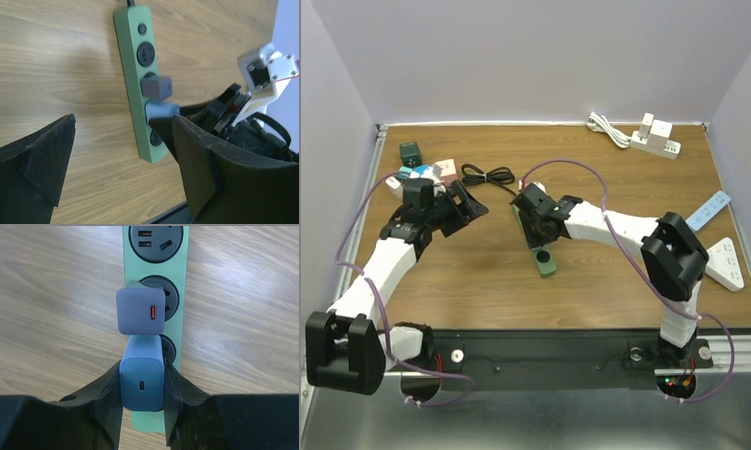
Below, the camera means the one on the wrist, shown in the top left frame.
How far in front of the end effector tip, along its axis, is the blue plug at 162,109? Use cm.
9.0 centimetres
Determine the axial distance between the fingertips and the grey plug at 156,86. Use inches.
4.1 inches
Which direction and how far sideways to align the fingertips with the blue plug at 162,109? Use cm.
Right: 4.9 centimetres
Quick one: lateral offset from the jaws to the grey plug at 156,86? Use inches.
Right: 1.5 inches
